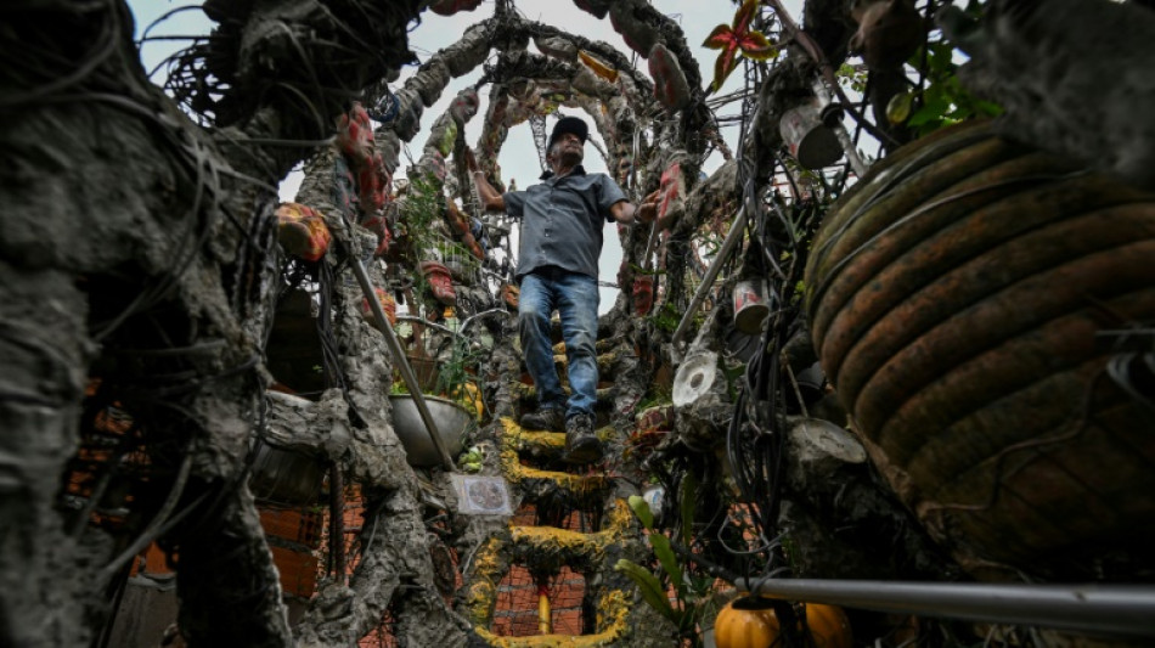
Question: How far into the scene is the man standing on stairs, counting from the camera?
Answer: approximately 352.9 cm

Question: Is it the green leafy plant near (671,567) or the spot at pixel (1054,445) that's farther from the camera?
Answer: the green leafy plant near (671,567)

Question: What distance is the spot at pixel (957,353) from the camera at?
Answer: approximately 90.6 cm

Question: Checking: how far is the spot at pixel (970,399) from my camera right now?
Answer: approximately 90.0 cm

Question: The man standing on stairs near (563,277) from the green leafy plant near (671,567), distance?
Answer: approximately 177.3 cm

